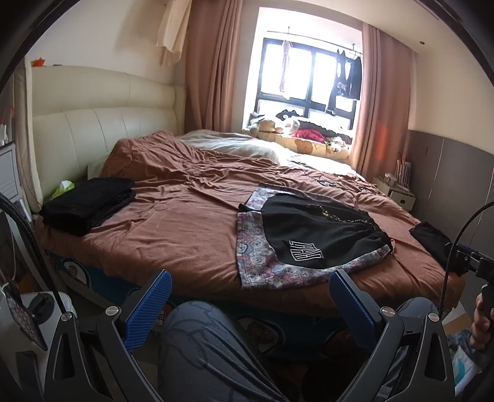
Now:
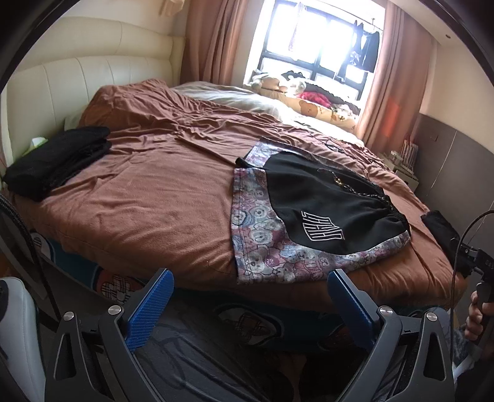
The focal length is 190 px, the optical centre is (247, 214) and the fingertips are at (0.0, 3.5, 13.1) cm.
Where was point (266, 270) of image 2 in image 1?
[260, 280]
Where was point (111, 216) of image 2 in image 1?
[148, 249]
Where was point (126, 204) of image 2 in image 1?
[159, 241]
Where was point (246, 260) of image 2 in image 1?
[247, 275]
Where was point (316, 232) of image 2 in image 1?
[300, 254]
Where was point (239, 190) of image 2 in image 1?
[241, 229]
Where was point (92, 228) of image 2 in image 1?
[134, 257]
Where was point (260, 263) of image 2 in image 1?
[257, 276]
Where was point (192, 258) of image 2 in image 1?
[210, 275]
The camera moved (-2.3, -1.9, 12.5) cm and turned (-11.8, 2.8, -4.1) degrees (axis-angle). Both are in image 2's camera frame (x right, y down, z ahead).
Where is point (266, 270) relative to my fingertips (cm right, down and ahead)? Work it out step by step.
Same point in image 1: (260, 280)
Lens distortion: too large to triangulate
Estimated depth ≈ 23.7 cm
Right of the camera ≈ 2.4 cm
Down from the camera ≈ 7.2 cm
From the fingertips = (right, down, depth) - fingertips = (2.4, 7.2, 23.7) - (0.0, 3.5, 13.1) = (2.4, 3.7, 10.6) cm
Between the fingers? no
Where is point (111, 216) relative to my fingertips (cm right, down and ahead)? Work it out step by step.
Same point in image 1: (148, 249)
Lens distortion: too large to triangulate
Estimated depth ≈ 25.0 cm
Right of the camera ≈ -22.0 cm
Down from the camera ≈ 0.3 cm
From the fingertips = (right, down, depth) - fingertips = (-22.0, 0.3, 25.0) - (0.0, 3.5, 13.1) = (-22.0, -3.2, 11.9) cm
Between the fingers? no
